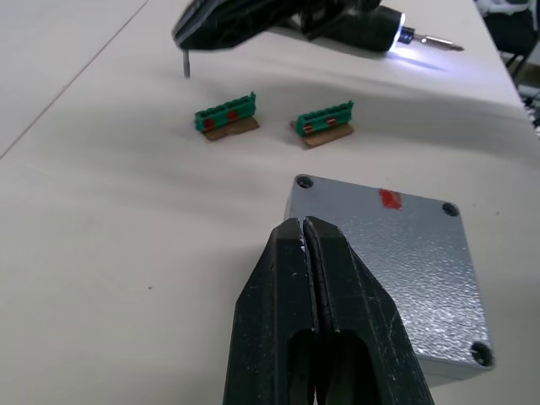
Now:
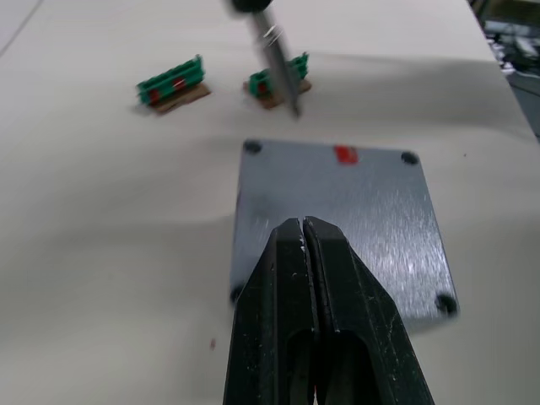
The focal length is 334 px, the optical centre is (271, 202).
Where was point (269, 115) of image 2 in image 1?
[312, 154]
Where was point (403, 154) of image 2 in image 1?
[444, 205]
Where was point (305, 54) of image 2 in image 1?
[350, 102]
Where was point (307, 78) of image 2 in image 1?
[350, 123]
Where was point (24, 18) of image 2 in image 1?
[101, 45]
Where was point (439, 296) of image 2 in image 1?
[475, 346]
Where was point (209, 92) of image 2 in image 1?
[258, 126]
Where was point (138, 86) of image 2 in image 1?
[196, 114]
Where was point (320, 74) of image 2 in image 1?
[362, 122]
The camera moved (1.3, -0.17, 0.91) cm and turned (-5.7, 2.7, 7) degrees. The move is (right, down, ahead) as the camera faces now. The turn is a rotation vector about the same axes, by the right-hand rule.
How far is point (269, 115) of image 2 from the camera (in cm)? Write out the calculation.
Match in image 1: (312, 154)
Lens distortion: small
Corrected for the turn = (312, 154) rotated by (5.7, -2.7, -7) degrees = (289, 116)
Shift in x = 289 - 269 = 20 px
Pixels from centre = 289 - 271 = 18 px
Depth = (focal length · move right - pixels from centre · move ahead) / shift = (334 · 1.3 - 18 · 0.91) / 20 = (434.2 - 16.38) / 20 = 417.82 / 20 = 20.9 cm
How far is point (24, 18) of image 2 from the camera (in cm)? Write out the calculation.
Match in image 1: (101, 45)
Lens distortion: too large to triangulate
Estimated depth ≈ 24.2 cm
